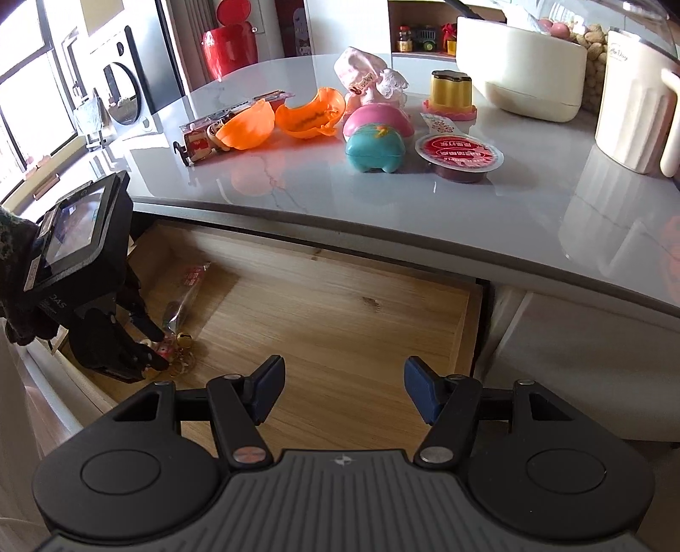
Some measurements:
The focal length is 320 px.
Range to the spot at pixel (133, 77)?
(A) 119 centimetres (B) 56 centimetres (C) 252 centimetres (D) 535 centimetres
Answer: (A) 119 centimetres
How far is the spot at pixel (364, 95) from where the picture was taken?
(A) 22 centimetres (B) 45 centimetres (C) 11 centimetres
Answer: (A) 22 centimetres
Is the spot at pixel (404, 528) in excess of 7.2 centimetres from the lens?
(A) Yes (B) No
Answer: (B) No
